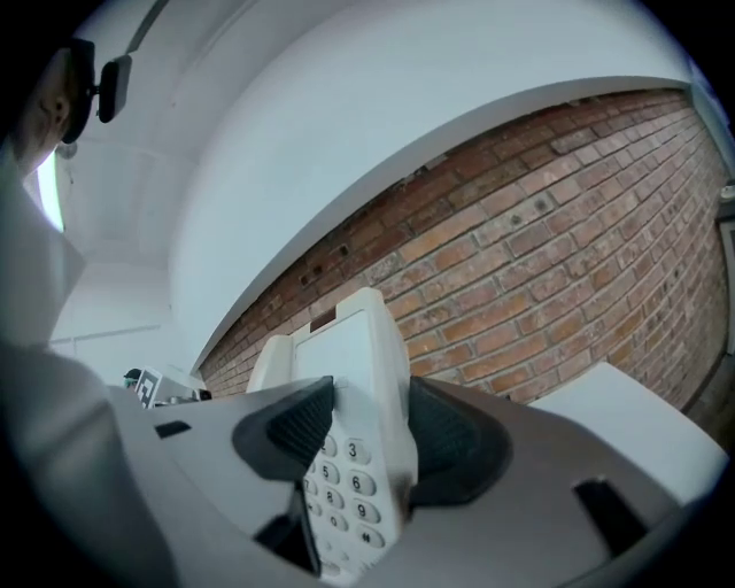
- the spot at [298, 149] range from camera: 42.3 cm.
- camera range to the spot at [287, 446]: 5.2 cm.
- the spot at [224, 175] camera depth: 59.0 cm.
